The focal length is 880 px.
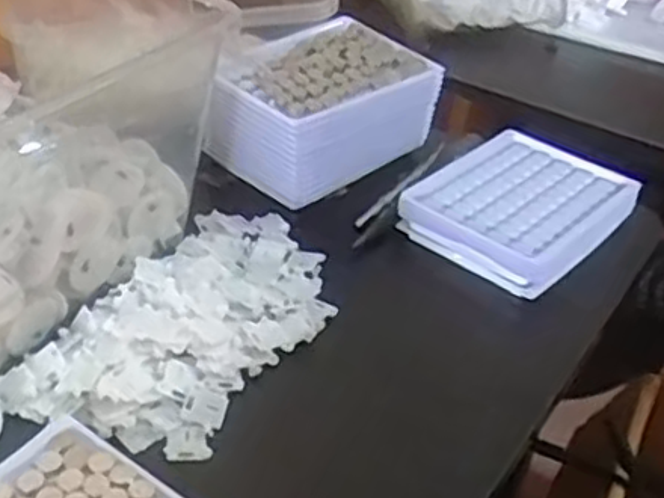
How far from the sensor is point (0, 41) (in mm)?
581

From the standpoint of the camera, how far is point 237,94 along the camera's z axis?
0.55 meters

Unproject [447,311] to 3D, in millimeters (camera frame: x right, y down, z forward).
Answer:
(66, 36, 518)

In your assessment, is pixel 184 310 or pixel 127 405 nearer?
pixel 127 405

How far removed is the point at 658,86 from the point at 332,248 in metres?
0.40

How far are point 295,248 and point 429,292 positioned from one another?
0.08 m

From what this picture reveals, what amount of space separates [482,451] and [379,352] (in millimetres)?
75

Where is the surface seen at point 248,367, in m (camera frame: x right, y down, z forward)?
(-0.043, 0.060, 0.449)

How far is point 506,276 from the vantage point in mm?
519

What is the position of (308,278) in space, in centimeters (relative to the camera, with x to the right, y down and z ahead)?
(-1.4, 1.7, 51.3)

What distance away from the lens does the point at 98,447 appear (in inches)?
15.47

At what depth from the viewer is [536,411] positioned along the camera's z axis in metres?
0.46

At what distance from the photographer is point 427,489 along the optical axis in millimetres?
422

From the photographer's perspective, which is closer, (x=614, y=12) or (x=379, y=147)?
(x=379, y=147)

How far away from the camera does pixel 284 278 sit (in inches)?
19.90

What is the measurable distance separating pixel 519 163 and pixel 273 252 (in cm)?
18.5

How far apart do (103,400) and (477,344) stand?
0.20 meters

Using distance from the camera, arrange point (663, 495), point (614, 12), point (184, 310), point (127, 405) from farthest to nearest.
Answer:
point (614, 12) → point (663, 495) → point (184, 310) → point (127, 405)

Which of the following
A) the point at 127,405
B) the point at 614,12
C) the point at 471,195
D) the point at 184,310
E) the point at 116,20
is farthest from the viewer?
the point at 614,12

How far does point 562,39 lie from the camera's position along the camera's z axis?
81.3cm

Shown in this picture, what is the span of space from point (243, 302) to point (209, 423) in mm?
78

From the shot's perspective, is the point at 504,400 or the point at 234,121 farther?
the point at 234,121

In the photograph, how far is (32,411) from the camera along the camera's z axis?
41.4 cm
